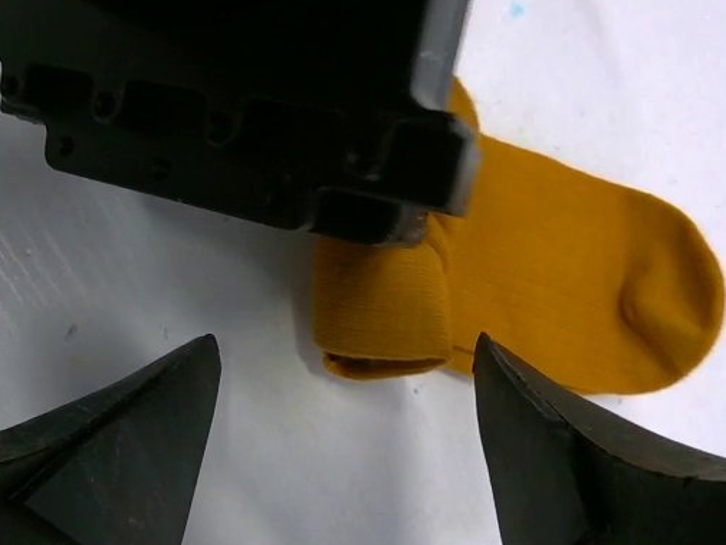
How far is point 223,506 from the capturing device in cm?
15.9

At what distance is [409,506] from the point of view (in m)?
0.185

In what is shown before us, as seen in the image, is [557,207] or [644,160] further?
[644,160]

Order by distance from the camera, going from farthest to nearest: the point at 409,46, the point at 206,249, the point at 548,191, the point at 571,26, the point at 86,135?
the point at 571,26, the point at 548,191, the point at 206,249, the point at 86,135, the point at 409,46

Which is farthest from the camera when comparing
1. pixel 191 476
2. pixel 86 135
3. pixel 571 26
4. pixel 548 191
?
pixel 571 26

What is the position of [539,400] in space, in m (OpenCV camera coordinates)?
(0.032, 0.023, 0.101)

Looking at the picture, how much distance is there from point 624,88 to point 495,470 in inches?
7.37

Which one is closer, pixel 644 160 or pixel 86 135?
pixel 86 135

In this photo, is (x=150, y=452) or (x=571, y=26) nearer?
(x=150, y=452)

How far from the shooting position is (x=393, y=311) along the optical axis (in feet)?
0.500

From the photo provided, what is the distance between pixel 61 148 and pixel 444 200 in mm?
65

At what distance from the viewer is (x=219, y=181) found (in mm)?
80

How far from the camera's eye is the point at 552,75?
0.729ft

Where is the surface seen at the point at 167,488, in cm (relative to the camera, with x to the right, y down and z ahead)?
(-3.8, 4.2, 11.0)

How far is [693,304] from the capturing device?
0.640 ft

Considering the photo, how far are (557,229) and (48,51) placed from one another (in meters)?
0.171

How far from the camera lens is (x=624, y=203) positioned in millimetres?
215

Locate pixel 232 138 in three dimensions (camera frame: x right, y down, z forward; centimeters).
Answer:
(-1.7, -1.7, 7.4)

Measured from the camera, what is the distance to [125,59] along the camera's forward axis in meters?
0.079

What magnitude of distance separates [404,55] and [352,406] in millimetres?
132

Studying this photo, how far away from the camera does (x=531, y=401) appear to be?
10.1 centimetres

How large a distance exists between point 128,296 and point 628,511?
12.9 cm

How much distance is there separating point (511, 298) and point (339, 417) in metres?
0.073
